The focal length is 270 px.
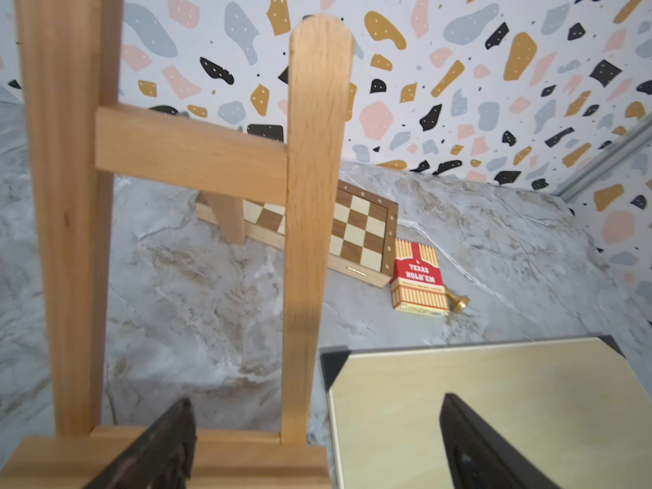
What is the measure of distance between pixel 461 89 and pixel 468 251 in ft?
0.760

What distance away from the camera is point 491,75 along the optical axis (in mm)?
413

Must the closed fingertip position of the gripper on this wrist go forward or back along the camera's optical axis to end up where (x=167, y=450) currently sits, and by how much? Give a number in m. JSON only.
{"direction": "back", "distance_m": 0.020}

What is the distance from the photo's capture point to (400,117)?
44.8 cm

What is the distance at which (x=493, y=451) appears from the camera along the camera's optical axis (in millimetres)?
67

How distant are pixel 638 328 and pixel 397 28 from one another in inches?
22.59

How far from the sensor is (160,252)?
28.7 centimetres

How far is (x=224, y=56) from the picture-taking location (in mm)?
347

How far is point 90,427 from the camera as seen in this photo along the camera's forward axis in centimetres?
15.9

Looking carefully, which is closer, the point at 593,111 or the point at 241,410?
the point at 241,410

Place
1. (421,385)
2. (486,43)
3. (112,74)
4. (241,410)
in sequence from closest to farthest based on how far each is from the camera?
(112,74), (241,410), (421,385), (486,43)

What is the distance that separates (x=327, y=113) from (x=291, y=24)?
1.046 ft

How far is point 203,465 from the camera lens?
0.168 m

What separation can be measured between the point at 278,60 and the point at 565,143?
549mm

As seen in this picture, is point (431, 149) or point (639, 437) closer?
point (639, 437)

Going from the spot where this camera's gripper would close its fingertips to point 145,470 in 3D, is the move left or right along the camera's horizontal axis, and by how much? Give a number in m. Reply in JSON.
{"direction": "left", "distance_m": 0.042}

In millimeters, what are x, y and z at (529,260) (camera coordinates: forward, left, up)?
(463, -339, -26)

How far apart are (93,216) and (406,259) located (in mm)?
318

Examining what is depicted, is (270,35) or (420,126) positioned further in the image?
(420,126)

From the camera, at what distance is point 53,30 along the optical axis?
0.079 metres

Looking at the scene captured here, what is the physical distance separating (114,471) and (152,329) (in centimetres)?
21.8

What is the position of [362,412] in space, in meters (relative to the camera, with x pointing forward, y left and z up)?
(0.261, -0.035, -0.151)

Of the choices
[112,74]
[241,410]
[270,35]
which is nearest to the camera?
[112,74]

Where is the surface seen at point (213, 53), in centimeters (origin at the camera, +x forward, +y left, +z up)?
(34.4, 14.0, 22.2)

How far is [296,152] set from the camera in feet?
0.315

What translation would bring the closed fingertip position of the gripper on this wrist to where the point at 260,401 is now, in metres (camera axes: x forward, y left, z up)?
(0.148, 0.057, -0.079)

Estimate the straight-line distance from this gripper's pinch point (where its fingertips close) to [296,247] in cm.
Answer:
5.6
